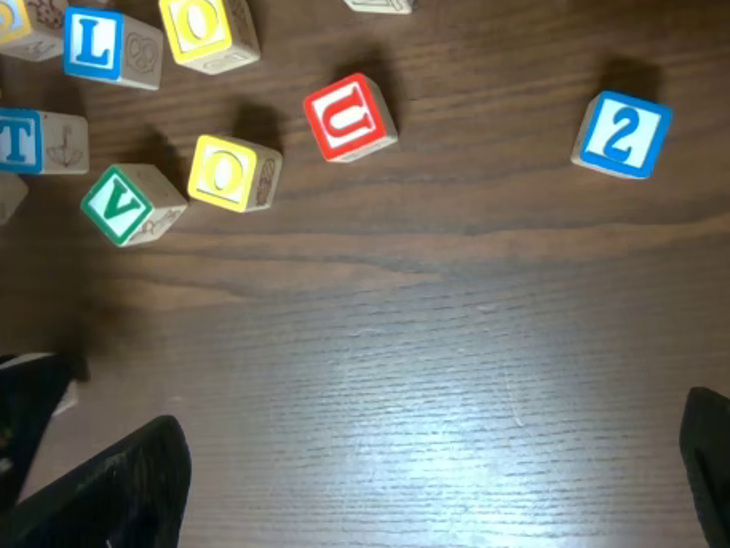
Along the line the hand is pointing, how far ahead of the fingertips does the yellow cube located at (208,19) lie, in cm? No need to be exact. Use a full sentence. Along the tool axis, the yellow cube located at (208,19) sits beyond the tool tip by 18 centimetres.
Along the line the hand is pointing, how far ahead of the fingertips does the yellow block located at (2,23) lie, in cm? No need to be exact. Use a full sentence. Along the tool axis, the yellow block located at (2,23) sits beyond the tool tip by 19 centimetres.
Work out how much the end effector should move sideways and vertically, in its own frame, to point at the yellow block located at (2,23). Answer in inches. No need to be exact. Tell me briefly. Move 8 inches to the left and 3 inches up.
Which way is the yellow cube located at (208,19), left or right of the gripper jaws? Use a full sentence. Measured against the claw, the yellow cube located at (208,19) lies left.
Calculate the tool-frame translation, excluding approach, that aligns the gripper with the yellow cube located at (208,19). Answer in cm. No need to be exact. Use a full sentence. Move the gripper 9 centimetres to the left and 7 centimetres up.
